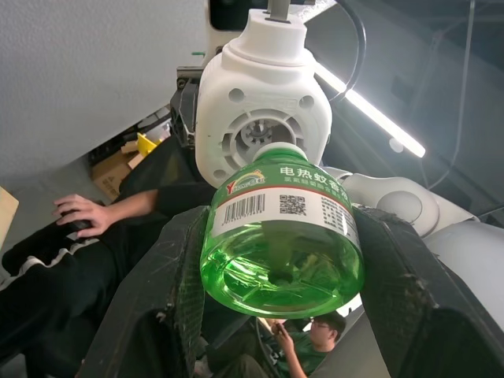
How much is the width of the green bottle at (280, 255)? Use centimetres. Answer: 3.9cm
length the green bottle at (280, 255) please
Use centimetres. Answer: 6.0cm
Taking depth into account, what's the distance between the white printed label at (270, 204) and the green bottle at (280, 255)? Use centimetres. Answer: 1.4cm
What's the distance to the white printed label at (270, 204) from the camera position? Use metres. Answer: 0.075m
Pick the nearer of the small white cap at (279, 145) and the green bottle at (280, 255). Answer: the green bottle
